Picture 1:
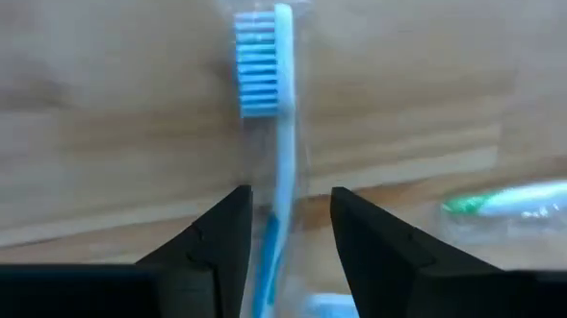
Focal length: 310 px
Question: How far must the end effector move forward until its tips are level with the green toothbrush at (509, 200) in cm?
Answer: ~2.0 cm

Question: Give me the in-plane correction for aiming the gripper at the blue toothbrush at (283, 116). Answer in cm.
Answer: left 0.3 cm, up 3.0 cm

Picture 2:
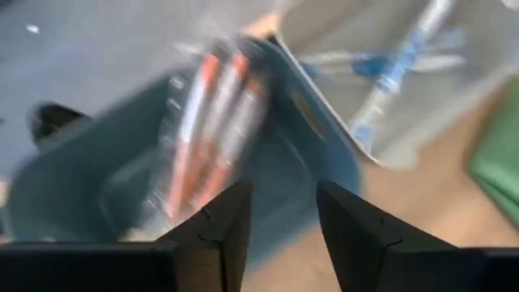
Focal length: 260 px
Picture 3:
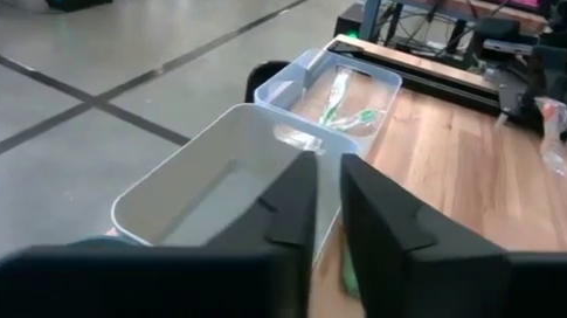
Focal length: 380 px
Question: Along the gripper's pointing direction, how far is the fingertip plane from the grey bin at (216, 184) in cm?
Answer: ~24.1 cm

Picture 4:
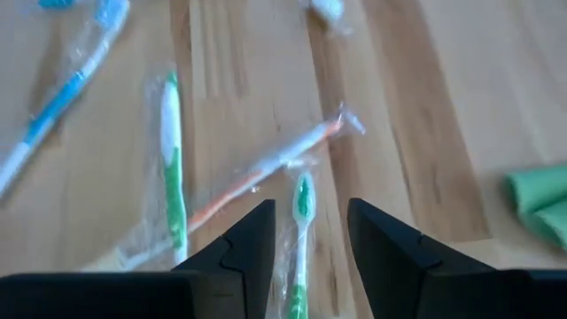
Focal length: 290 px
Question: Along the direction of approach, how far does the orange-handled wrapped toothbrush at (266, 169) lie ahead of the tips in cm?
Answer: ~6.7 cm

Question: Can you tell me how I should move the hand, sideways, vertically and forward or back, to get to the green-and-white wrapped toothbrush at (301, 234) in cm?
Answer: left 0.3 cm, down 4.7 cm, forward 5.0 cm

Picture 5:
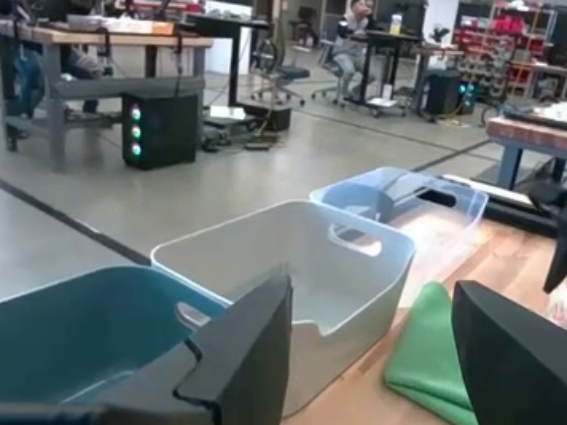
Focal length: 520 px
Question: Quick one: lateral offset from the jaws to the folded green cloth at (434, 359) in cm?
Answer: right 7.1 cm

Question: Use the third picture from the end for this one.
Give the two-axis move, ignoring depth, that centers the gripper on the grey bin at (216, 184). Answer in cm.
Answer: left 9.2 cm, down 14.7 cm

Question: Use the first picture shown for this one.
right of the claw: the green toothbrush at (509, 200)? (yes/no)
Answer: yes

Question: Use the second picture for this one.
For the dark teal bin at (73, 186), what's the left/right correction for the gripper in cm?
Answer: left 14.8 cm

